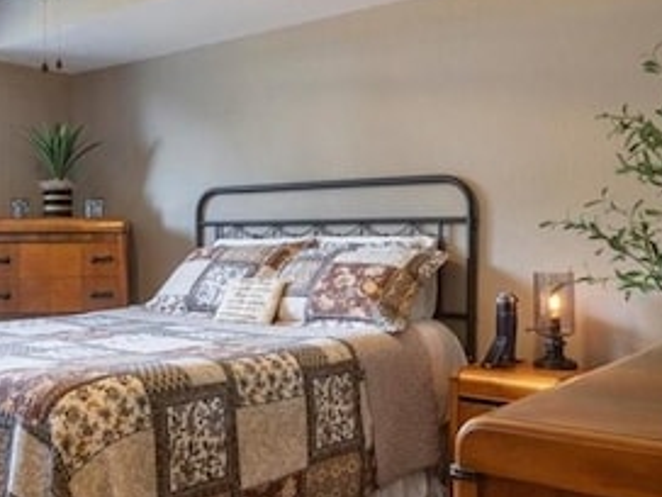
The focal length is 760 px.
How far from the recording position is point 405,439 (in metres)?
2.85

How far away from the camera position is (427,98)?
3.54m

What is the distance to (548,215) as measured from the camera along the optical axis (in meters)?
3.23

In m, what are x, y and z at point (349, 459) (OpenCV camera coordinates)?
(0.05, 0.71, 2.58)

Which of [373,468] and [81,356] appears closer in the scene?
[81,356]

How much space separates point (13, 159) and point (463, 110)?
9.35 ft

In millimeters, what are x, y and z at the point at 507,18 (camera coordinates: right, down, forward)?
(721, -969, 3334)

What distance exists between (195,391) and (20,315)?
2395mm

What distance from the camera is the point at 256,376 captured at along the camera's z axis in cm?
229

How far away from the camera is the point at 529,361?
3.18 metres

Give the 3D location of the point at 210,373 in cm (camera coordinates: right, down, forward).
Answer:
(-35, 36, 215)

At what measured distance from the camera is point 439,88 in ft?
11.5

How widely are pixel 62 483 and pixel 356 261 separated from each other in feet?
5.83

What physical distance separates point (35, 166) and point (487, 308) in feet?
9.96

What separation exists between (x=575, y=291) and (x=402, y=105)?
1133 millimetres

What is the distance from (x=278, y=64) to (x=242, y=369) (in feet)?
7.21

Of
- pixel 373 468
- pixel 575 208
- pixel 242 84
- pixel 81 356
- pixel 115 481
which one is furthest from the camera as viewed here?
pixel 242 84

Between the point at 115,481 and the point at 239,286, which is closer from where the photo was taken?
the point at 115,481

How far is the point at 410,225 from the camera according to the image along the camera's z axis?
358cm

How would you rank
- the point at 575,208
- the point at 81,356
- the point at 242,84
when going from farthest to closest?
the point at 242,84, the point at 575,208, the point at 81,356

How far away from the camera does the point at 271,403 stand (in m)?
2.31

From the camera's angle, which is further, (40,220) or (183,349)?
(40,220)

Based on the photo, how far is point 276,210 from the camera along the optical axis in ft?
13.2
